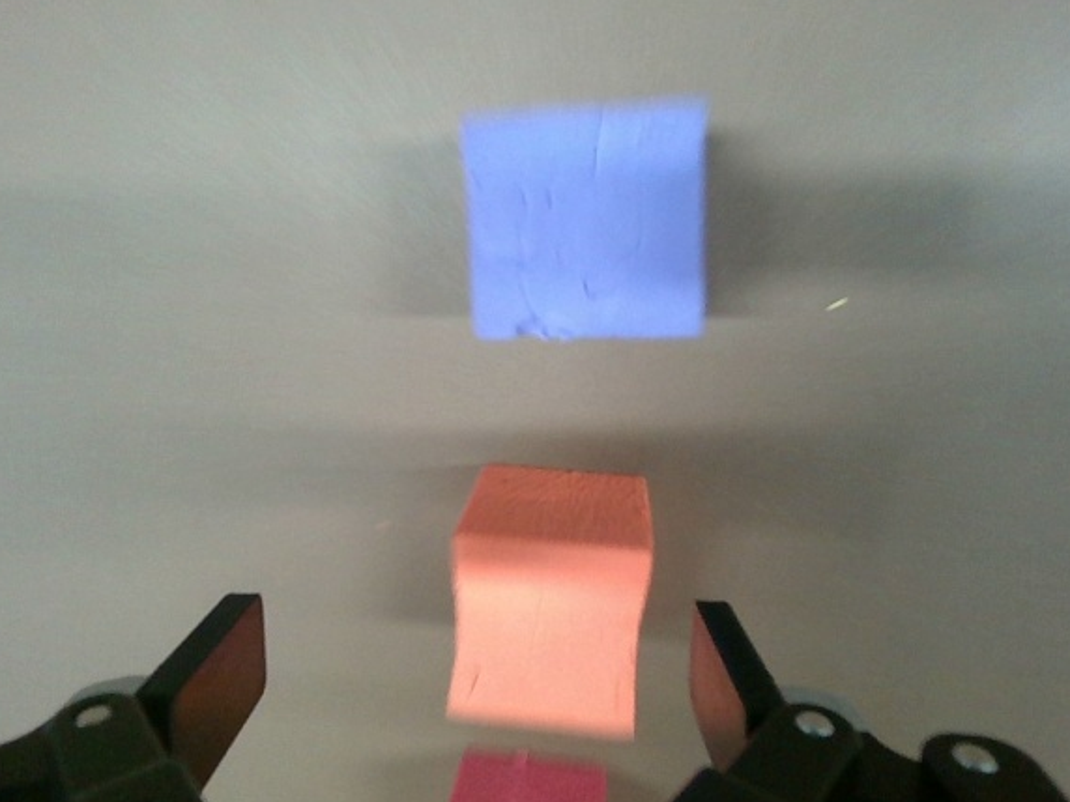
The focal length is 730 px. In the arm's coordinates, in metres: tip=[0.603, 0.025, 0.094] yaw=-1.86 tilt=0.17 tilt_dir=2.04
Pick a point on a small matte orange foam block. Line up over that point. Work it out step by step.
Small matte orange foam block: at (549, 544)
Where the gripper would land: (509, 544)
Offset right in the image ≈ 0.012 m
Offset up in the image ≈ -0.001 m
Image right, in the arm's axes = (cos(yaw), sin(yaw)) = (cos(-1.86), sin(-1.86)) = (-0.285, -0.958)
Image up, in the arm's axes = (-sin(yaw), cos(yaw)) = (0.958, -0.285)
Move = offset right × image right + offset up × image up = 0.012 × (-0.285, -0.958) + (-0.001) × (0.958, -0.285) = (-0.004, -0.011) m
Goal = tip + move = (0.603, 0.025) + (-0.004, -0.011) = (0.599, 0.014) m
Distance to move = √((-0.004)² + (-0.011)²) = 0.012 m
Lined up before the move (within 0.02 m)? 0.012 < 0.02, so yes
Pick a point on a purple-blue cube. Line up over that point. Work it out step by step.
Purple-blue cube: at (586, 195)
Where the gripper would land: (509, 544)
Offset right in the image ≈ 0.024 m
Offset up in the image ≈ 0.099 m
Image right, in the arm's axes = (cos(yaw), sin(yaw)) = (cos(-1.86), sin(-1.86)) = (-0.285, -0.958)
Image up, in the arm's axes = (-sin(yaw), cos(yaw)) = (0.958, -0.285)
Move = offset right × image right + offset up × image up = 0.024 × (-0.285, -0.958) + 0.099 × (0.958, -0.285) = (0.088, -0.051) m
Goal = tip + move = (0.603, 0.025) + (0.088, -0.051) = (0.691, -0.026) m
Distance to move = √(0.088² + (-0.051)²) = 0.102 m
Lined up before the move (within 0.02 m)? 0.102 ≥ 0.02, so no
